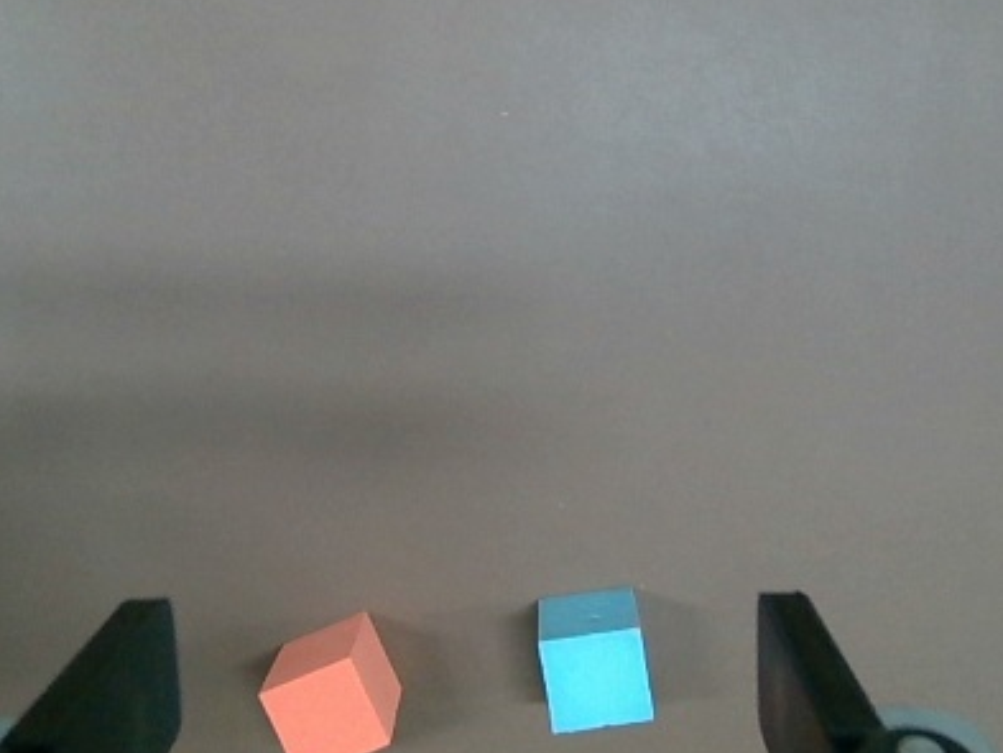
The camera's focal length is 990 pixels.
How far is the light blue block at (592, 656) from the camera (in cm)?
57.2
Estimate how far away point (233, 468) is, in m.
0.624
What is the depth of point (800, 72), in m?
0.605
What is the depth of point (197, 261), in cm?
61.4
